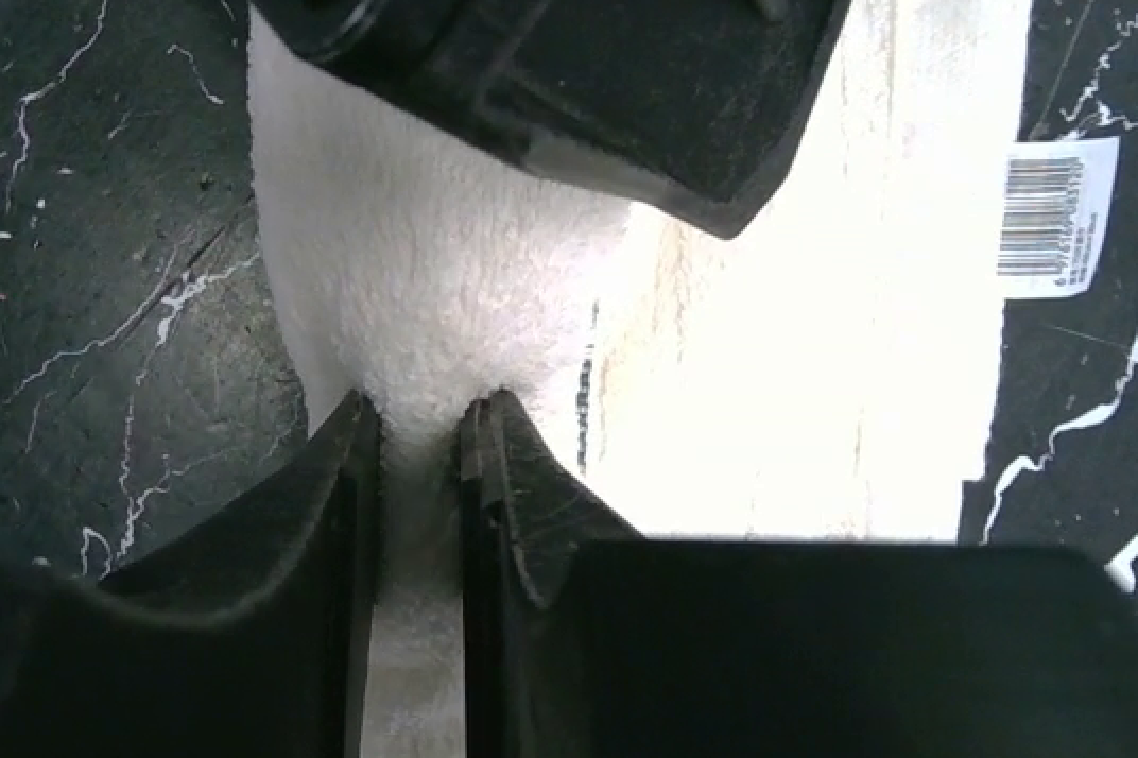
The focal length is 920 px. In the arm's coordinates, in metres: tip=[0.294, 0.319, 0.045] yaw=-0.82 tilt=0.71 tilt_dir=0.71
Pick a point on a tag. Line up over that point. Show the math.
Tag: pixel (1060, 170)
Going straight down, the gripper lands at: (425, 408)
Gap right in the picture ≈ 0.125 m
Gap up in the picture ≈ 0.037 m
Picture right, in the arm's axes = (cos(yaw), sin(yaw)) = (cos(-0.82), sin(-0.82)) = (0.682, -0.731)
Picture up, in the arm's axes = (-sin(yaw), cos(yaw)) = (0.731, 0.682)
Move = gap right × picture right + gap up × picture up = 0.125 × (0.682, -0.731) + 0.037 × (0.731, 0.682) = (0.112, -0.066) m
Target = tip + move = (0.294, 0.319) + (0.112, -0.066) = (0.406, 0.253) m
Distance to move = √(0.112² + (-0.066)²) = 0.130 m
Already lined up (within 0.02 m)? 0.130 ≥ 0.02, so no
